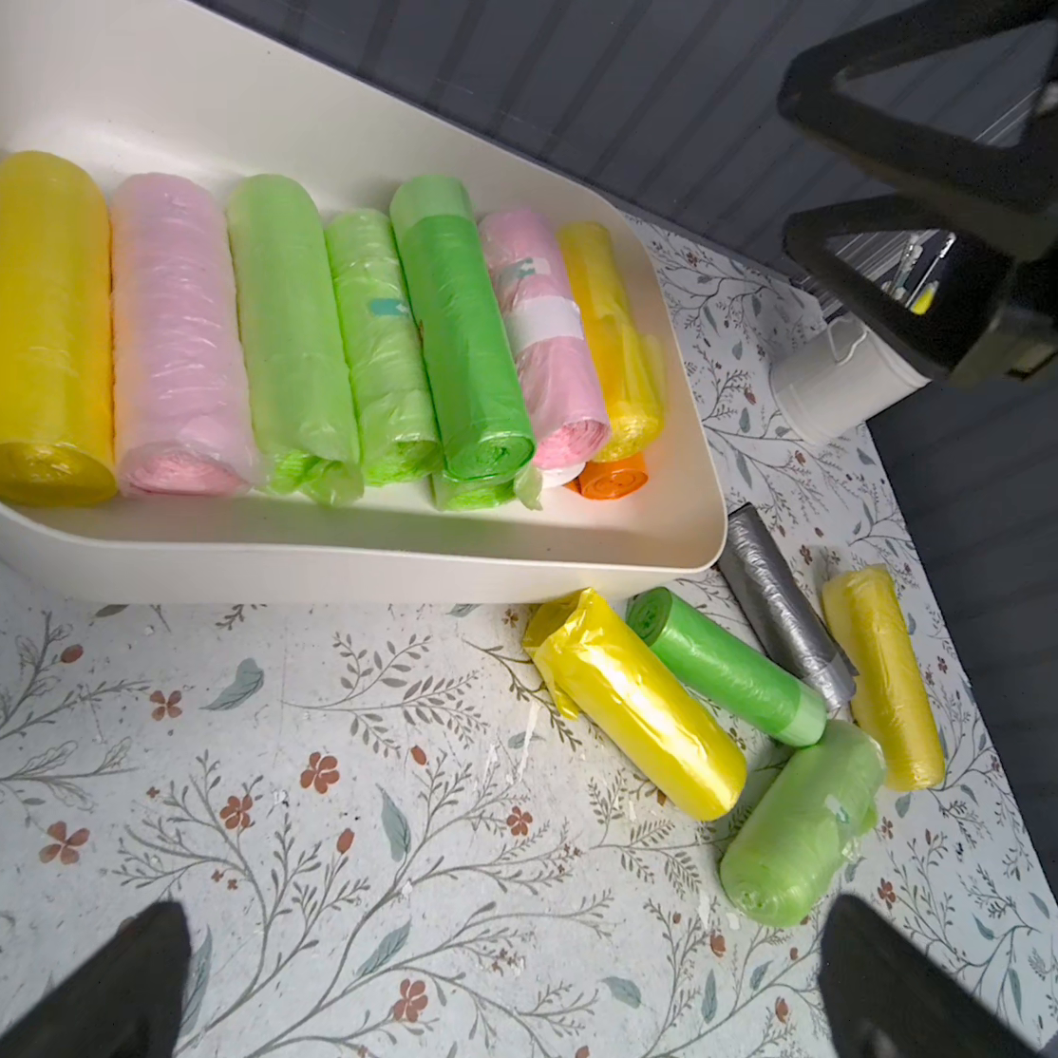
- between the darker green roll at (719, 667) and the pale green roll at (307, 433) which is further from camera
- the darker green roll
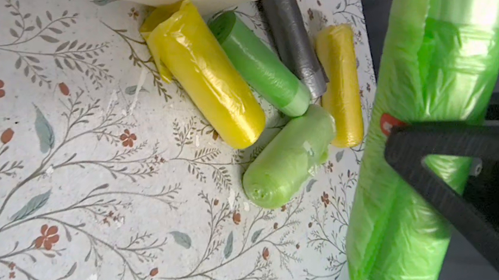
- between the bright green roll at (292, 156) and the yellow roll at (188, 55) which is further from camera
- the bright green roll
